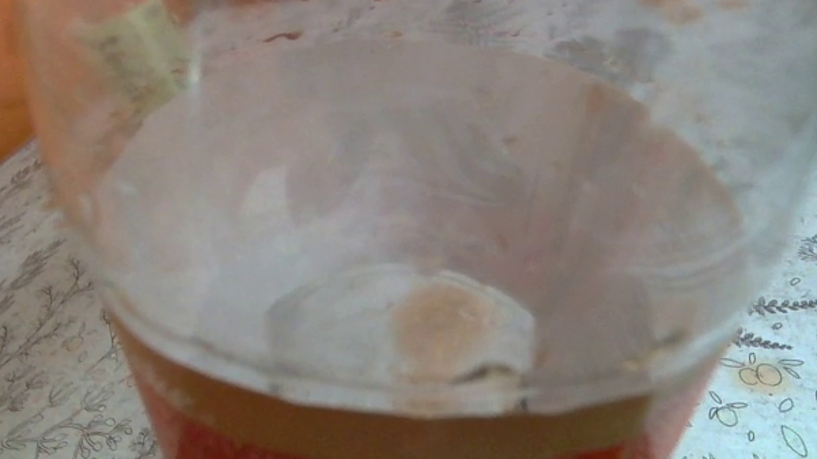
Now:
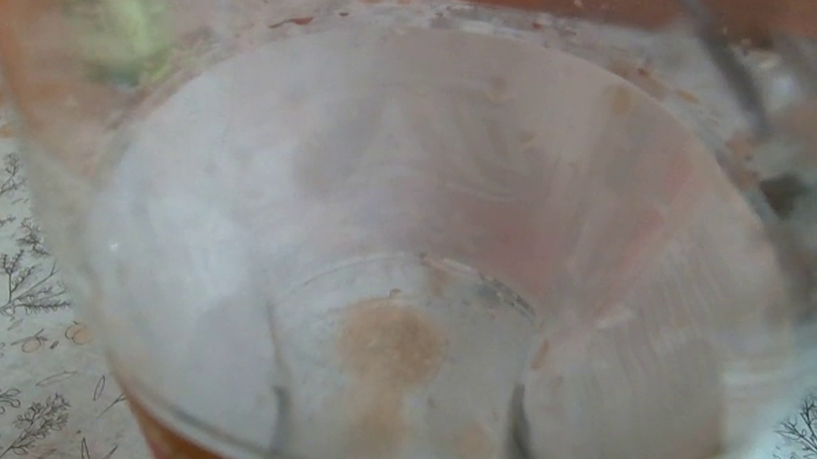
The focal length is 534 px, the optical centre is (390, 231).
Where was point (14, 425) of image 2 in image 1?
[129, 449]
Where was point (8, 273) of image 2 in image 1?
[108, 323]
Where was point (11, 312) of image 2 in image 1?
[114, 356]
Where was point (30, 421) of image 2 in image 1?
[141, 444]
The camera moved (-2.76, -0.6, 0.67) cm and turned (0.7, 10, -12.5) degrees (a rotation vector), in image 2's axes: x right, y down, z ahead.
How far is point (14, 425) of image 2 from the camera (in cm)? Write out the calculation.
Match in image 1: (129, 449)
Lens distortion: small
With the camera's turn undone = (129, 449) rotated by (-0.7, -10, 12.5) degrees = (-49, 403)
Shift in x = -49 − 14 = -63 px
Pixels from centre = -49 − 390 = -439 px
Depth = (focal length × move right − pixels from centre × move ahead) / shift = (534 × (-2.76) − (-439) × 0.67) / (-63) = (-1473.84 − (-294.13)) / (-63) = -1179.71 / (-63) = 18.7 cm
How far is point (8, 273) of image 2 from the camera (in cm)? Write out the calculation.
Match in image 1: (108, 323)
Lens distortion: small
With the camera's turn undone = (108, 323) rotated by (-0.7, -10, 12.5) degrees = (-41, 259)
Shift in x = -41 − 8 = -49 px
Pixels from centre = -41 − 390 = -431 px
Depth = (focal length × move right − pixels from centre × move ahead) / shift = (534 × (-2.76) − (-431) × 0.67) / (-49) = (-1473.84 − (-288.77)) / (-49) = -1185.07 / (-49) = 24.2 cm
